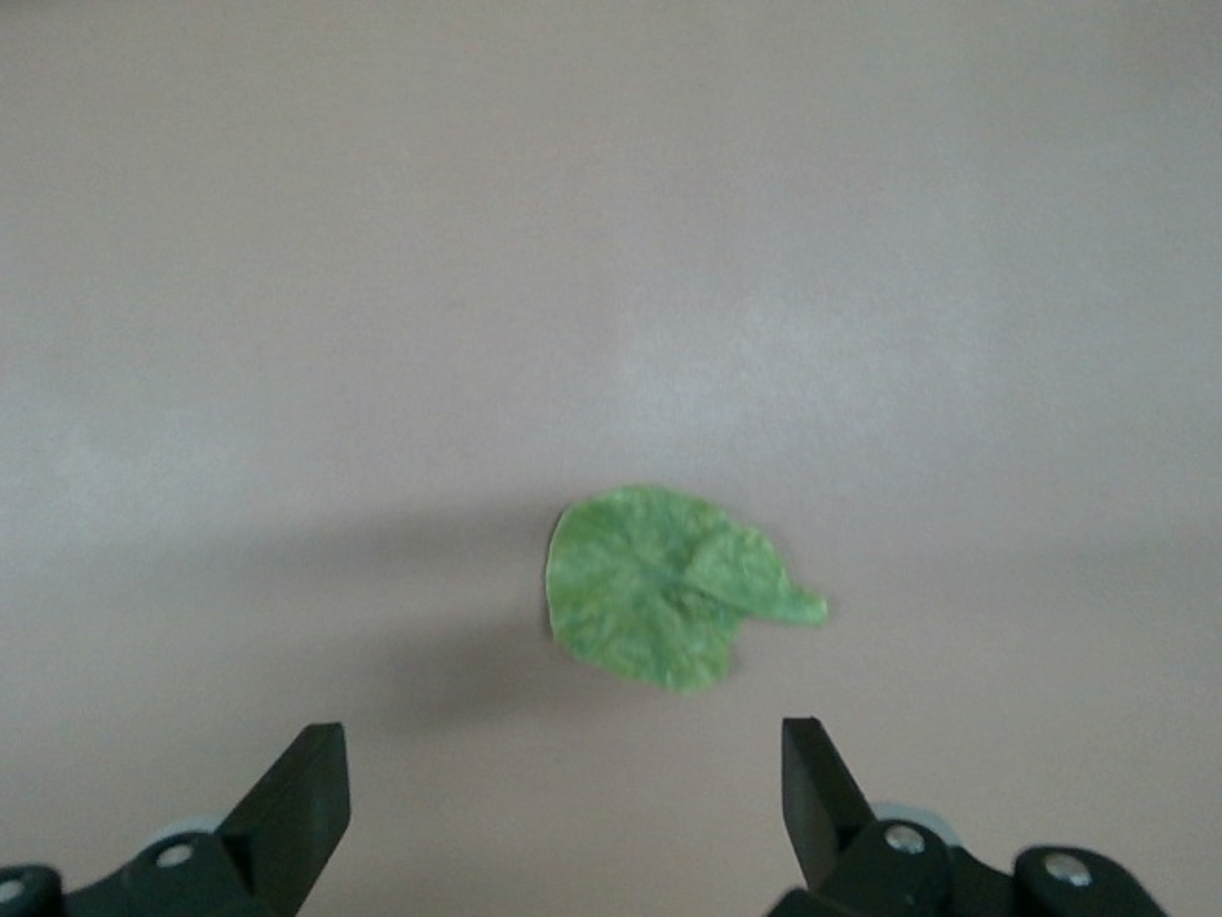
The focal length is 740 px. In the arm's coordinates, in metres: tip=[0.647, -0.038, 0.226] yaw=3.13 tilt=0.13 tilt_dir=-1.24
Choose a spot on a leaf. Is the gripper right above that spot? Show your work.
Leaf: pixel (655, 577)
Going straight down, the gripper lands at: (610, 578)
Offset right in the image ≈ 0.024 m
Offset up in the image ≈ -0.001 m
Image right, in the arm's axes = (cos(yaw), sin(yaw)) = (cos(3.13), sin(3.13)) = (-1.000, 0.012)
Image up, in the arm's axes = (-sin(yaw), cos(yaw)) = (-0.012, -1.000)
Move = offset right · image right + offset up · image up = 0.024 · (-1.000, 0.012) + (-0.001) · (-0.012, -1.000) = (-0.024, 0.001) m
Target = tip + move = (0.647, -0.038) + (-0.024, 0.001) = (0.623, -0.037) m
Distance to move = √((-0.024)² + 0.001²) = 0.024 m
Lined up (within 0.02 m)? 0.024 ≥ 0.02, so no
